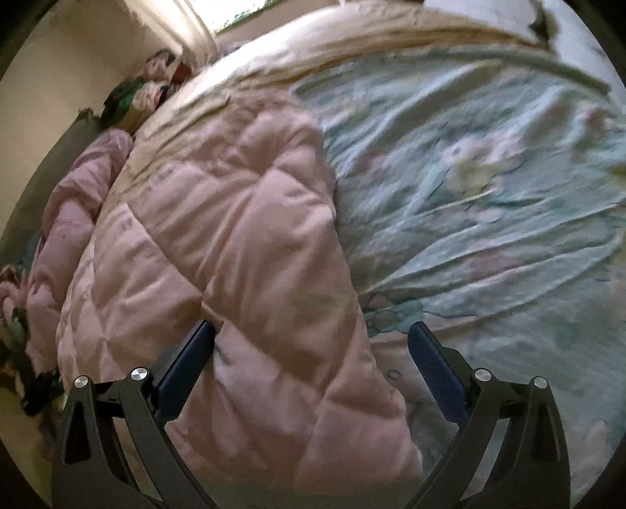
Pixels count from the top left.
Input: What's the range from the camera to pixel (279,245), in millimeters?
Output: about 132 mm
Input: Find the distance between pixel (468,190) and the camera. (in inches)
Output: about 5.5 in
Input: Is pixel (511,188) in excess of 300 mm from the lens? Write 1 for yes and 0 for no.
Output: 0
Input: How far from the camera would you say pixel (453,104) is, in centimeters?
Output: about 17.5 cm
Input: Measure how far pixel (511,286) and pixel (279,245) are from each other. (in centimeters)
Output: about 14.0 cm
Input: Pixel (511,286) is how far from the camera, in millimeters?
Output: about 104 mm
